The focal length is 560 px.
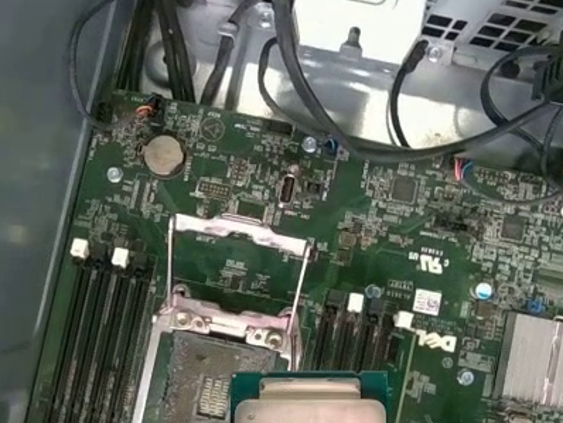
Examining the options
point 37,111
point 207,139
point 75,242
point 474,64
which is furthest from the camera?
point 474,64

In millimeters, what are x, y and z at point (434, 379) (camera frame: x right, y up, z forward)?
(76, -84, 277)

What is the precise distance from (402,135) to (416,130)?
1.6 cm

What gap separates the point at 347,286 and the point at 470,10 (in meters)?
0.14

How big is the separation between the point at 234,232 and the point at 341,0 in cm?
12.5

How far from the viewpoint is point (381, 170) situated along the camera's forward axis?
0.944ft

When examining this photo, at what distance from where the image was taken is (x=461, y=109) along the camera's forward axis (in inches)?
12.00

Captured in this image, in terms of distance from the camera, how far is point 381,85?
306 mm

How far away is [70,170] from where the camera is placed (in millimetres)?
278

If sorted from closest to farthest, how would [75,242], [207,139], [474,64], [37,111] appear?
[37,111], [75,242], [207,139], [474,64]

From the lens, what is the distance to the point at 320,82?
307 mm

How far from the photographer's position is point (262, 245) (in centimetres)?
28.4

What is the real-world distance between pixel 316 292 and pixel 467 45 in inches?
6.02

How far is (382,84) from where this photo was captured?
1.002ft

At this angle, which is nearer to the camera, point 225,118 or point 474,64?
point 225,118

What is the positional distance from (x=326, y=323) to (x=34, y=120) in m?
0.16

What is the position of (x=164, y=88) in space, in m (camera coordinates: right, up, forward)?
(-0.064, 0.067, 0.308)

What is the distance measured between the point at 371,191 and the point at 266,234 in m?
0.06

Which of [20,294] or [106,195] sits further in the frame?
[106,195]

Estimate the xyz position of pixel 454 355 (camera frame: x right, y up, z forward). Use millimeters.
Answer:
(87, -72, 278)

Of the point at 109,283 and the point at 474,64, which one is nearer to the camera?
the point at 109,283

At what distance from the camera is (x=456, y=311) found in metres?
0.28

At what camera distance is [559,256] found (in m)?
0.28
